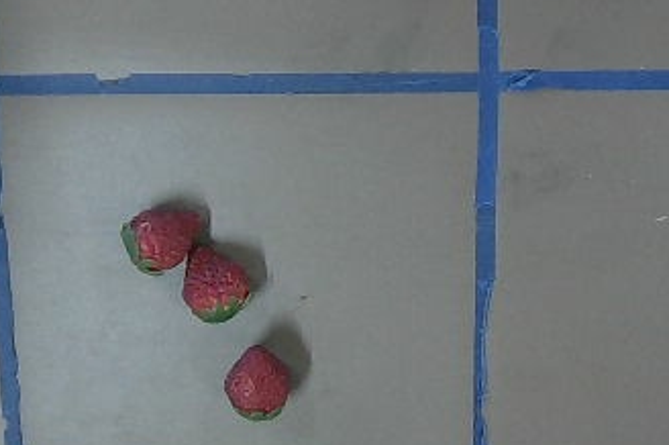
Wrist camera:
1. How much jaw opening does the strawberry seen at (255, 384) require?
Around 3.0 cm, I'd say.
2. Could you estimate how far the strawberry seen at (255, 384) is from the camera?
I'd estimate 45.9 cm.
